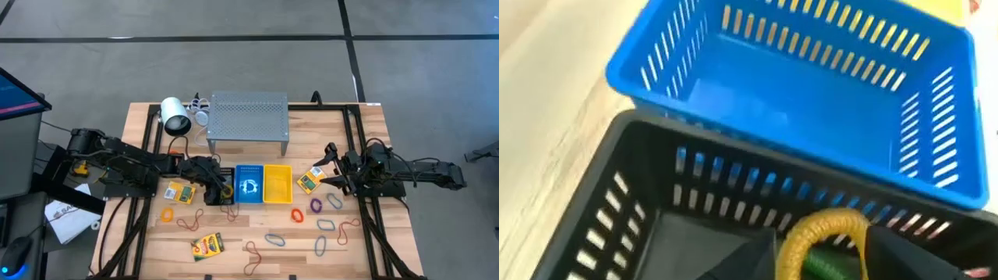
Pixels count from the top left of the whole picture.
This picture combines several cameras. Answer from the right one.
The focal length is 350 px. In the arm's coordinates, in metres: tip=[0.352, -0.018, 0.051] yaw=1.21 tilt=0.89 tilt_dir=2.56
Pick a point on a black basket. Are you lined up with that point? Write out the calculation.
Black basket: pixel (607, 215)
Going straight down, the gripper lands at: (800, 266)
Error right in the image ≈ -0.069 m
Error up in the image ≈ 0.010 m
Image right, in the arm's axes = (cos(yaw), sin(yaw)) = (cos(1.21), sin(1.21)) = (0.353, 0.936)
Image up, in the arm's axes = (-sin(yaw), cos(yaw)) = (-0.936, 0.353)
Move = error right · image right + error up · image up = -0.069 · (0.353, 0.936) + 0.010 · (-0.936, 0.353) = (-0.034, -0.061) m
Goal = tip + move = (0.352, -0.018) + (-0.034, -0.061) = (0.318, -0.079) m
Distance to move = √((-0.034)² + (-0.061)²) = 0.070 m
Lined up (within 0.02 m)? 0.070 ≥ 0.02, so no
